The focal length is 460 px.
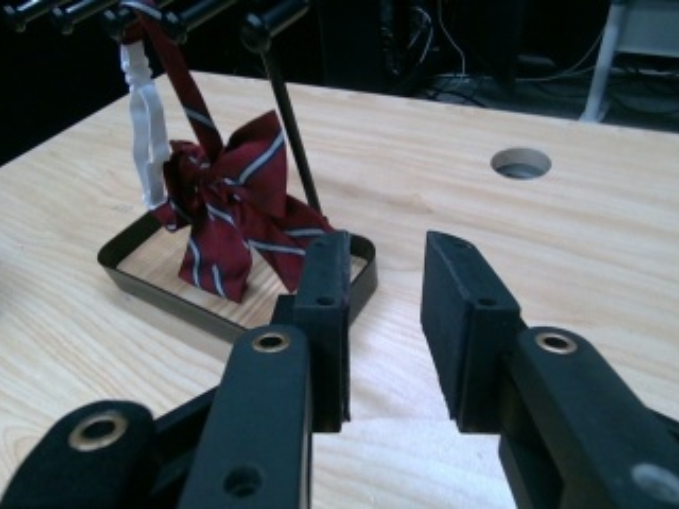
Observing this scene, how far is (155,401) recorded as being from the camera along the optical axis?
0.924 ft

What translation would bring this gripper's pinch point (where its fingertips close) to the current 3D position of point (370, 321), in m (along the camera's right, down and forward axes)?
(0.009, 0.037, 0.187)

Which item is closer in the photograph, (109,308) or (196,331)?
(196,331)

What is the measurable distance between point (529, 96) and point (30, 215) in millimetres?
1765

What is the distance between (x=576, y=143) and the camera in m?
0.406

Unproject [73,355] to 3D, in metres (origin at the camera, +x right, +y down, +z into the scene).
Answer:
(-0.183, 0.070, 0.321)

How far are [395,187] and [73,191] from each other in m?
0.336

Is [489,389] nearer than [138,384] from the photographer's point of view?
Yes

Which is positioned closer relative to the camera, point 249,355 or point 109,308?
point 249,355

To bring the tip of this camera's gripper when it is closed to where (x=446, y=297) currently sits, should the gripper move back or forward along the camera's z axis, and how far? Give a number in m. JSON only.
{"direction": "back", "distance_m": 0.026}

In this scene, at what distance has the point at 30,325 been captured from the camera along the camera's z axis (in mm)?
350

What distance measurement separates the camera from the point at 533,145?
412 mm

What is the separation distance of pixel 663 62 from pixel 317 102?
1.757m

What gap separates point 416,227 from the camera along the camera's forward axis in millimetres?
358

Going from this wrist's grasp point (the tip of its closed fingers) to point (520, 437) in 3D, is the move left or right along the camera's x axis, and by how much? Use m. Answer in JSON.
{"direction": "right", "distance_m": 0.017}

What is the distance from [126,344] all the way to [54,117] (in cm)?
92.7

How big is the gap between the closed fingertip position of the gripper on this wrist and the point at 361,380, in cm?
17.1

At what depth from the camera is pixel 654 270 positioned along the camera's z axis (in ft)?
0.956

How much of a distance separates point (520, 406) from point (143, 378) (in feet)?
0.915

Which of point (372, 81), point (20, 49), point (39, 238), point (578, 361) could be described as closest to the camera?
point (578, 361)

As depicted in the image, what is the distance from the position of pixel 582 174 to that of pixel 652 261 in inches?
4.05

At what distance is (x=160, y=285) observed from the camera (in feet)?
1.124

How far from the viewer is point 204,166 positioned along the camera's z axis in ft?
0.938

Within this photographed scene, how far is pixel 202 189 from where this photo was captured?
0.302 metres

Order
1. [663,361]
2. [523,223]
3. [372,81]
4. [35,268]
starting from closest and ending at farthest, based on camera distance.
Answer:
[663,361], [523,223], [35,268], [372,81]

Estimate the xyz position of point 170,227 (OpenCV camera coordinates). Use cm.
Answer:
(-12.0, -1.9, 33.1)

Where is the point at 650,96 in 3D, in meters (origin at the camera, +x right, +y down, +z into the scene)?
(1.143, -0.581, 1.656)
